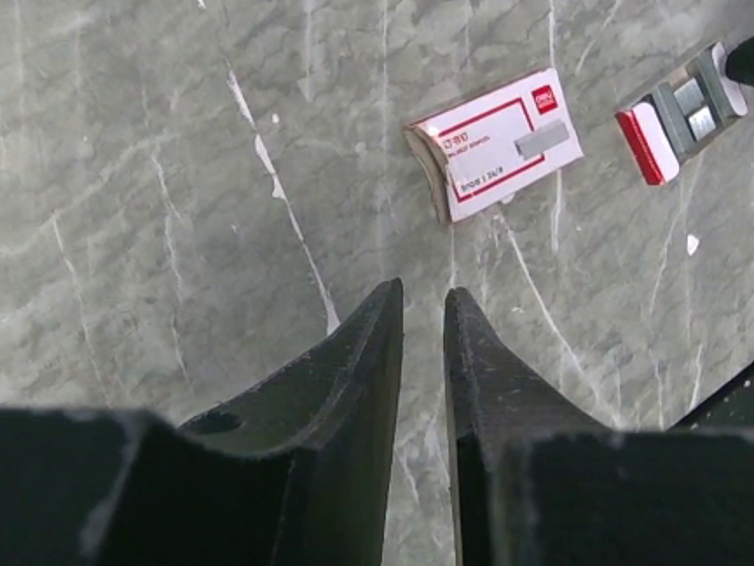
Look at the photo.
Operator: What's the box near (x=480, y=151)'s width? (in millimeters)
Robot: 38 mm
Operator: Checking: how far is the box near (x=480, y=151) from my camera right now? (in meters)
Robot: 0.257 m
